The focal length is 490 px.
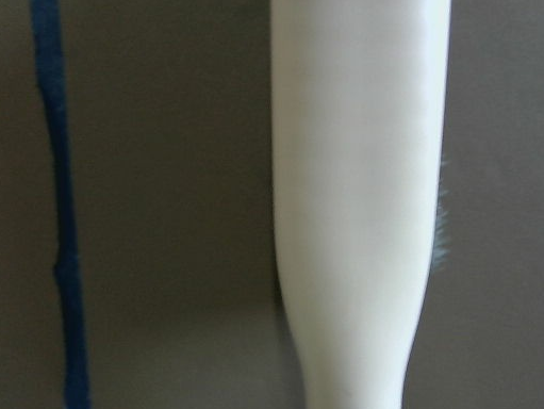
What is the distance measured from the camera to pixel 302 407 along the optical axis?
0.179 meters

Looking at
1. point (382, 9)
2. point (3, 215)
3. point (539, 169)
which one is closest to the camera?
point (382, 9)

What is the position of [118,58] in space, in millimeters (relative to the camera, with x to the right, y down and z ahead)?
(-52, -50, 169)

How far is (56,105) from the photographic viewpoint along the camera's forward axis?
17.3 cm

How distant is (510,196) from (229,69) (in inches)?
4.08

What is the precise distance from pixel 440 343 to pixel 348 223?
90mm

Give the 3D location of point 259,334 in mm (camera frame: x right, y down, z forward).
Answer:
(-4, 46, 177)

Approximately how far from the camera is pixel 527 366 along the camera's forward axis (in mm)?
169

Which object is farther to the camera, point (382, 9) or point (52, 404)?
point (52, 404)

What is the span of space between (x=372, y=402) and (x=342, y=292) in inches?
0.99

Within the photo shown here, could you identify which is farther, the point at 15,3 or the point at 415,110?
the point at 15,3

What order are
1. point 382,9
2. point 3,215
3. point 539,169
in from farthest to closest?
point 3,215 → point 539,169 → point 382,9

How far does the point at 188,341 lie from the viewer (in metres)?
0.180

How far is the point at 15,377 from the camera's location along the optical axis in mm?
189

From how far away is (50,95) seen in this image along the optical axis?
0.567 ft

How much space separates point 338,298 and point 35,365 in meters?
0.135

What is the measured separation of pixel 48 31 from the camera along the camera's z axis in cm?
17.0

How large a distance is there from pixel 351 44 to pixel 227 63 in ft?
0.239

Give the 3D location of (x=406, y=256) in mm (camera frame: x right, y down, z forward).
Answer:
(30, 11, 107)

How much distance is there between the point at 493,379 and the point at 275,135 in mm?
123

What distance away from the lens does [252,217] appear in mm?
171

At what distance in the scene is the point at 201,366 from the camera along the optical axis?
0.181 m

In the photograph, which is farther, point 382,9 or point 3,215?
point 3,215
